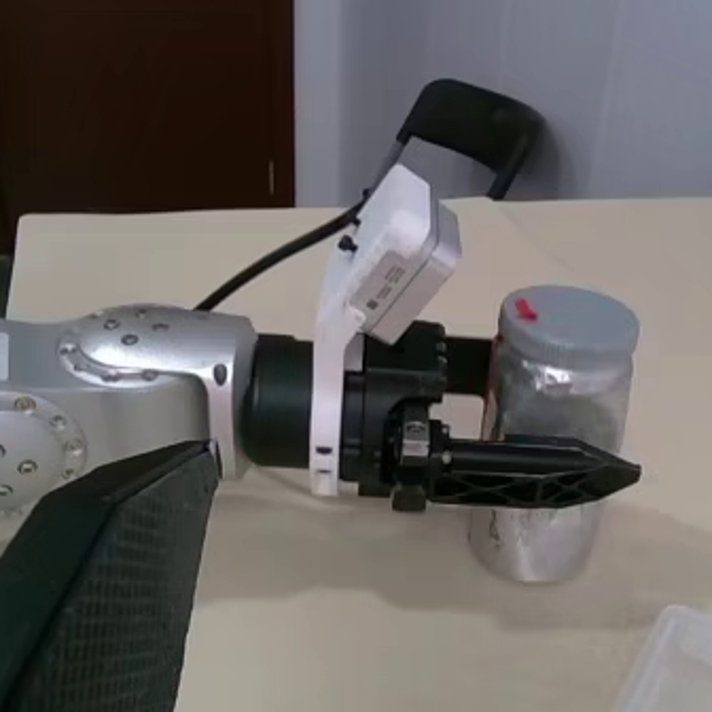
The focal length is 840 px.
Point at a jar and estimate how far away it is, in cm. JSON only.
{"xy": [562, 374], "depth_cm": 29.2}
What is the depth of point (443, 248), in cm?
26.1
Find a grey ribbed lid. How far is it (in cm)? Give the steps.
Location: (571, 327)
Edges: (500, 311), (637, 341)
Apparent size = √((637 - 500)² + (341 - 311)²) = 140 px
Real size ≈ 4.9 cm
Distance from the camera = focal length · real size / apparent size = 840 · 4.9 / 140 = 29.4 cm
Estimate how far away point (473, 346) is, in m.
0.323
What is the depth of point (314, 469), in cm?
29.2
